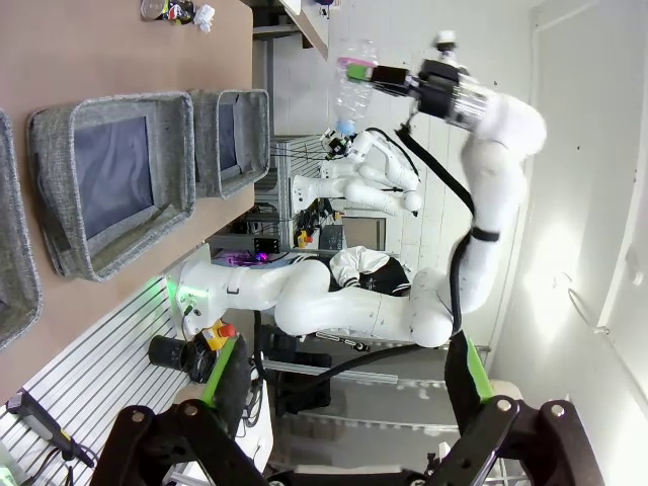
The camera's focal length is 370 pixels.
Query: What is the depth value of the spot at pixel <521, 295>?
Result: 3.11 m
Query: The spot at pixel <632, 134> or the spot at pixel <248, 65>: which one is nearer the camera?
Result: the spot at pixel <248, 65>
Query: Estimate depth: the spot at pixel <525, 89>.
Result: 2.78 m
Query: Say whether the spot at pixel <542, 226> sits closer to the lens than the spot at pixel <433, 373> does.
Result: yes
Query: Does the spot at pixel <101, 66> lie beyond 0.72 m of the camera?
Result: no
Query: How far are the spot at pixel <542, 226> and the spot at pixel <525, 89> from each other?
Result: 1.26 m
